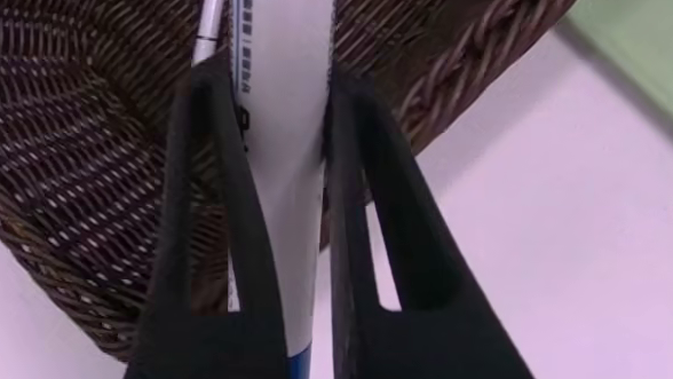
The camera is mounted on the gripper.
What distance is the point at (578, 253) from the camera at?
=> Somewhere near 318 millimetres.
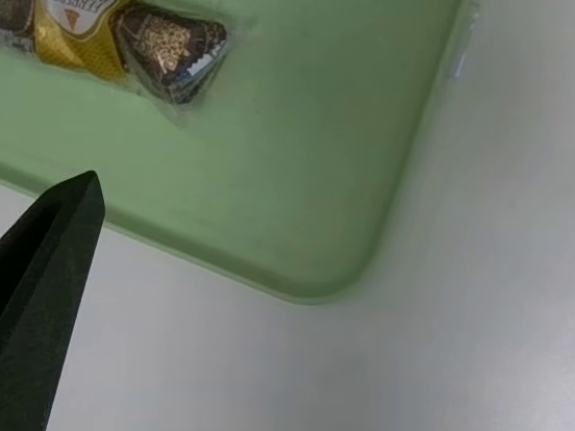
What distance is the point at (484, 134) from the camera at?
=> Somewhere near 276 millimetres.
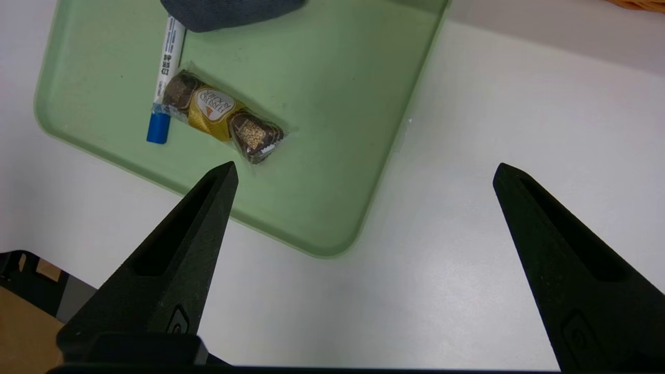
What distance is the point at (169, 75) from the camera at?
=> Somewhere near 321 millimetres.
